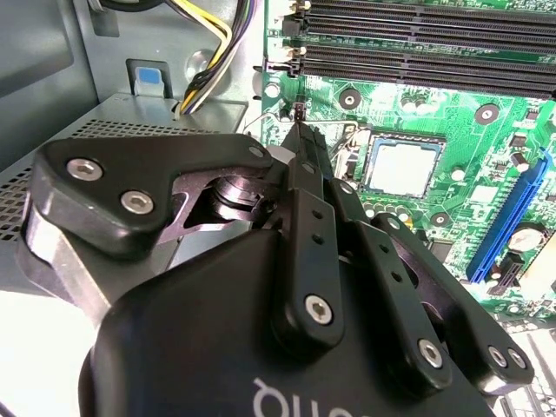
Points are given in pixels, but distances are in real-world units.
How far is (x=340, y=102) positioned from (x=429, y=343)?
147mm

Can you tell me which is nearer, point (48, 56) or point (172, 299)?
point (172, 299)

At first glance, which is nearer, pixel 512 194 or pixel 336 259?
pixel 336 259

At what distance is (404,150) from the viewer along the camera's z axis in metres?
0.20

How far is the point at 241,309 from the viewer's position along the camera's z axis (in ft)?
0.23

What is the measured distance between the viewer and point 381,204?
231 mm

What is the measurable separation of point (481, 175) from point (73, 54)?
0.25m

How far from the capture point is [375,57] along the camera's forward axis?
0.569 feet

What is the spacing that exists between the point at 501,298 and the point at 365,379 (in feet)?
0.86

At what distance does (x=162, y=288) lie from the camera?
0.06 meters

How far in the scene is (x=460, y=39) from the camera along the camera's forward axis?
162 millimetres

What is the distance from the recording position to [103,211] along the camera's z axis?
6.8 centimetres

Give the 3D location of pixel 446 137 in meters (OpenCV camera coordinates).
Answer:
(0.099, -0.040, 0.198)

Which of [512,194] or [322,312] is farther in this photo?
[512,194]

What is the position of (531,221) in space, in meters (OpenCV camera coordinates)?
(0.168, 0.009, 0.224)

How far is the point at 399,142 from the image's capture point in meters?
0.20

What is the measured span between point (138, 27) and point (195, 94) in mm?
53

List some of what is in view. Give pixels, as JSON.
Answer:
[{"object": "yellow cables", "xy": [223, 38]}]
